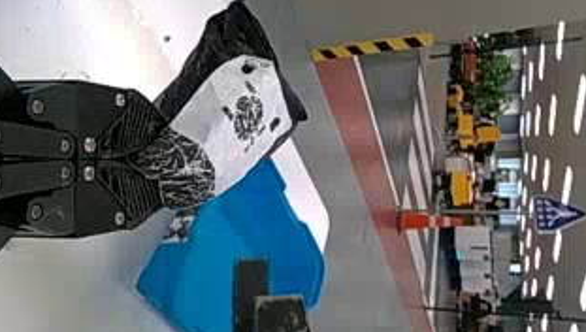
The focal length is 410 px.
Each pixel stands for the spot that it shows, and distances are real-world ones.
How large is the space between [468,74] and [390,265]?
4545 millimetres

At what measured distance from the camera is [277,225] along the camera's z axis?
613mm

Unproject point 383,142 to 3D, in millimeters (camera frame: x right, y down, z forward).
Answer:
(994, -259, 4474)

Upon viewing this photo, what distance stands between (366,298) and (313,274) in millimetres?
3327

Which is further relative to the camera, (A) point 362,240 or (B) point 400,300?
(B) point 400,300

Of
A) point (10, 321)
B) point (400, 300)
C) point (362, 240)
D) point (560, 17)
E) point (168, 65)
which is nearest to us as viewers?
point (10, 321)

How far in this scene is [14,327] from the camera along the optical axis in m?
0.316

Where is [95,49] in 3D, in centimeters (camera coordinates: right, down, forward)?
(-18.9, -11.1, 38.9)

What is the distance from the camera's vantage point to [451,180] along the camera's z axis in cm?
714.4

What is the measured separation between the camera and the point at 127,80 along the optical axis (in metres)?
0.422

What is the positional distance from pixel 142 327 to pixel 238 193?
21.0cm

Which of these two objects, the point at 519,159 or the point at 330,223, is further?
the point at 519,159

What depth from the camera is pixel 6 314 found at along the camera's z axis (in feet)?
1.020

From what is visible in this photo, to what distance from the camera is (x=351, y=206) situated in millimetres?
3460

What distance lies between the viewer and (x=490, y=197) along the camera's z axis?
287.44 inches

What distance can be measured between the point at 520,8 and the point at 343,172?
5.546 feet

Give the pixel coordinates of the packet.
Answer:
[238, 112]

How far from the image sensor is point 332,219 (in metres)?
3.085
